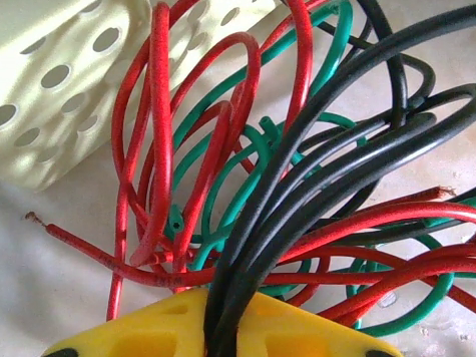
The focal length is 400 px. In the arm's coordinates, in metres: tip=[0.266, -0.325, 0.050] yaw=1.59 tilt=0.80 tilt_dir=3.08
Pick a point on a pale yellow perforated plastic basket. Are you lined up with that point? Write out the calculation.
Pale yellow perforated plastic basket: at (20, 17)
Going straight down, the gripper lands at: (221, 309)
Error right in the image ≈ -0.035 m
Error up in the image ≈ 0.042 m
Image right, in the arm's axes = (cos(yaw), sin(yaw)) = (cos(1.59), sin(1.59)) = (-0.019, 1.000)
Image up, in the arm's axes = (-sin(yaw), cos(yaw)) = (-1.000, -0.019)
Move = error right × image right + error up × image up = -0.035 × (-0.019, 1.000) + 0.042 × (-1.000, -0.019) = (-0.041, -0.036) m
Target = tip + move = (0.266, -0.325) + (-0.041, -0.036) = (0.225, -0.361) m
Length of the move = √((-0.041)² + (-0.036)²) = 0.055 m
Lined up (within 0.02 m)? 0.055 ≥ 0.02, so no
